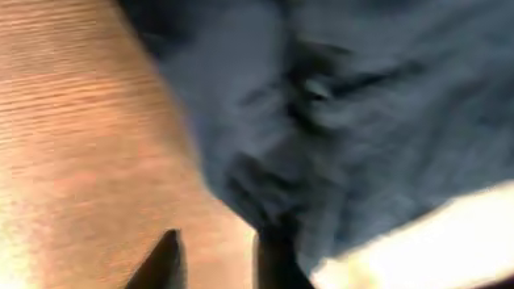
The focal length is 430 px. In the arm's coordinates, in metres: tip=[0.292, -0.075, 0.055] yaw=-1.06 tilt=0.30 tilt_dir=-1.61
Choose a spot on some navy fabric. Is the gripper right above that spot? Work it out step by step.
Navy fabric: at (433, 20)
Spot straight below the gripper: (172, 89)
Offset right in the image ≈ 0.105 m
Offset up in the image ≈ 0.013 m
Image right, in the arm's axes = (cos(yaw), sin(yaw)) = (cos(-1.06), sin(-1.06)) = (0.489, -0.872)
Image up, in the arm's axes = (-sin(yaw), cos(yaw)) = (0.872, 0.489)
Move = offset right × image right + offset up × image up = 0.105 × (0.489, -0.872) + 0.013 × (0.872, 0.489) = (0.063, -0.085) m
Target = tip + move = (0.292, -0.075) + (0.063, -0.085) = (0.355, -0.160) m
Length of the move = √(0.063² + (-0.085)²) = 0.106 m
Lined up (within 0.02 m)? 0.106 ≥ 0.02, so no
